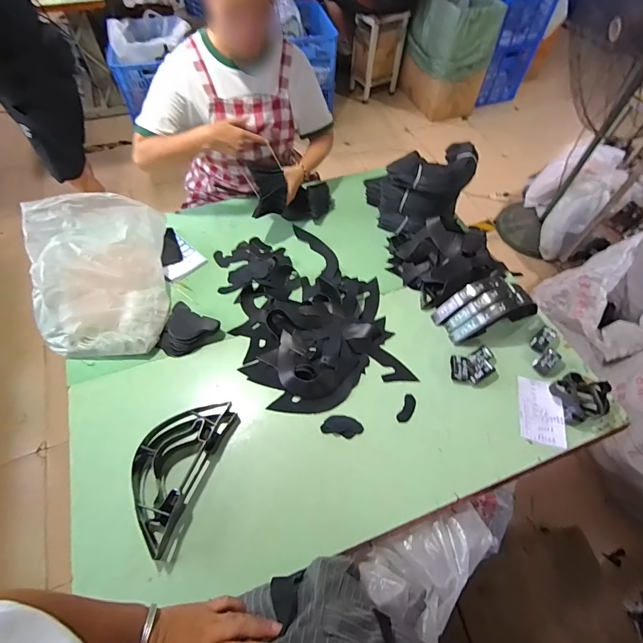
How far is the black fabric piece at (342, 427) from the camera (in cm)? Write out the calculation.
Opposite edges: (323, 422), (363, 431)
Actual size ~ 9.3 cm
Size in the image = sqrt((363 - 323)**2 + (431 - 422)**2) = 41 px
Focal length ~ 370 px
Distance from the camera = focal length * actual size / size in the image = 370 * 9.3 / 41 = 83.9 cm
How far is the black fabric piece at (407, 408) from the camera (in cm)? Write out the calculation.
Opposite edges: (412, 394), (400, 423)
Actual size ~ 7.2 cm
Size in the image = sqrt((412 - 400)**2 + (423 - 394)**2) = 31 px
Distance from the camera = focal length * actual size / size in the image = 370 * 7.2 / 31 = 85.9 cm
